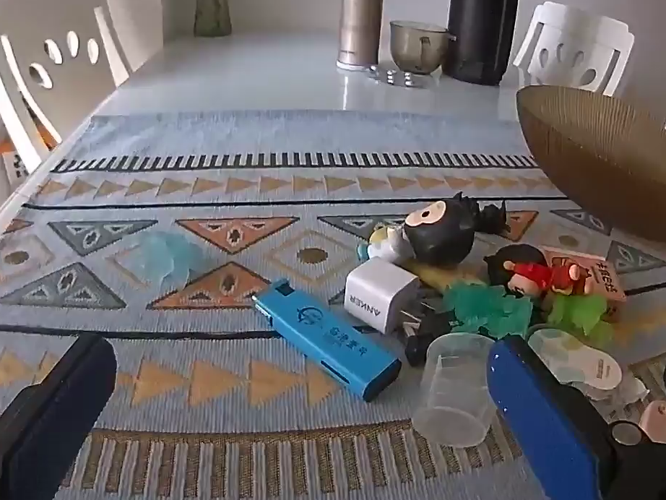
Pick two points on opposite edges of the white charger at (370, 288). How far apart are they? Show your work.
True span ≈ 3.1 cm
Endpoints: (348, 276), (403, 307)
Span in pixels = sqrt((403 - 348)^2 + (307 - 276)^2) = 63 px
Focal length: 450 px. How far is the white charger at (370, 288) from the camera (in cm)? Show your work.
Distance = focal length * true span / span in pixels = 450 * 3.1 / 63 = 22.1 cm
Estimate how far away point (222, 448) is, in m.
0.159
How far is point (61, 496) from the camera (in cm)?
12.9
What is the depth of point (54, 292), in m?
0.229
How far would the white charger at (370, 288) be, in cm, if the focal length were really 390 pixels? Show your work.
Distance = focal length * true span / span in pixels = 390 * 3.1 / 63 = 19.2 cm
